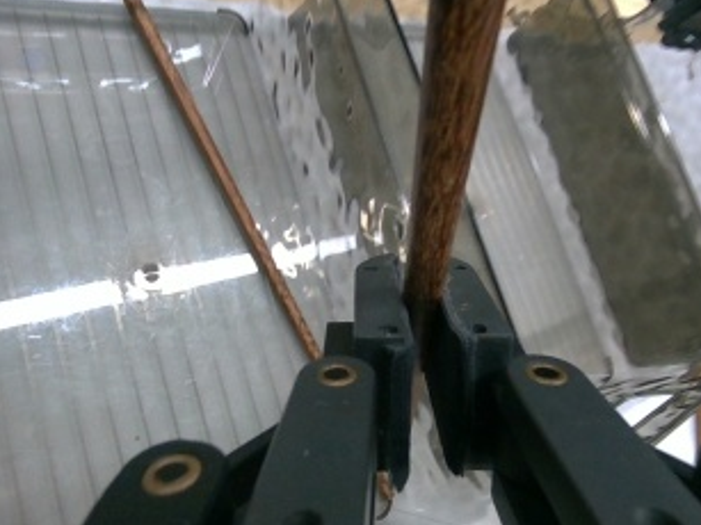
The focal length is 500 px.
Between point 19,160 and point 679,181, the greater distance from the camera belongs to point 679,181.
Point 640,327 appears at a camera distance of 30.9 cm.
The Euclidean distance from point 679,181 to point 601,144 measures 5.1 cm.
The image puts point 206,14 at a depth of 24.7 cm.
The depth at point 608,160 is 30.3 cm.
